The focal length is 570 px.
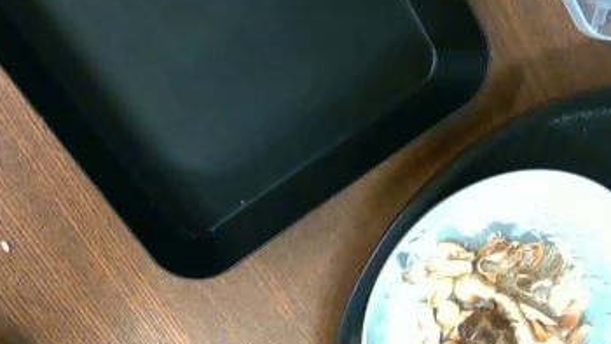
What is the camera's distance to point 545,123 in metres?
0.320

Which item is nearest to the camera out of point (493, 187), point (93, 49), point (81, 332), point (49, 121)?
point (49, 121)

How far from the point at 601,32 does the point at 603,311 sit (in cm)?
17.0

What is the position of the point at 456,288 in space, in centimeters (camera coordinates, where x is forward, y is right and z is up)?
(32.4, 8.6, -6.7)

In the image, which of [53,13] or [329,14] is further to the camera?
[329,14]

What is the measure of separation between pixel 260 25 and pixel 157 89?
61 mm

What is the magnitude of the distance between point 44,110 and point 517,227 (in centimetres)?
25.8

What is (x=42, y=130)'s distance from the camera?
278mm

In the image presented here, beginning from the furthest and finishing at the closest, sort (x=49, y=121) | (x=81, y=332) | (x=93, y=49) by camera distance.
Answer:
(x=81, y=332) → (x=93, y=49) → (x=49, y=121)

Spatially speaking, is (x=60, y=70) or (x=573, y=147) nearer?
(x=60, y=70)

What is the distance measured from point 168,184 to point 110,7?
0.298ft

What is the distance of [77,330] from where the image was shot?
30.0cm

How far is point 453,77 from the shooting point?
0.971ft

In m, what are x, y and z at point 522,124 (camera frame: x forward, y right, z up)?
(0.309, 0.118, 0.026)

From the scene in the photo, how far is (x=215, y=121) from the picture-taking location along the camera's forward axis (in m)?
0.292

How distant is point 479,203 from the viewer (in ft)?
1.058

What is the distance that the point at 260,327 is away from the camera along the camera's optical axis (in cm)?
31.9

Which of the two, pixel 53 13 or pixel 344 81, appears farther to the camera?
pixel 344 81

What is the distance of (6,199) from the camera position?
28.1 centimetres

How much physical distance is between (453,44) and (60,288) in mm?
241

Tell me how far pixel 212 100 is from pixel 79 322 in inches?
5.43

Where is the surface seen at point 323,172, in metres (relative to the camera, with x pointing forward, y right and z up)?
(0.298, 0.010, 0.000)

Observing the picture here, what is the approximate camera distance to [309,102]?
0.300 metres
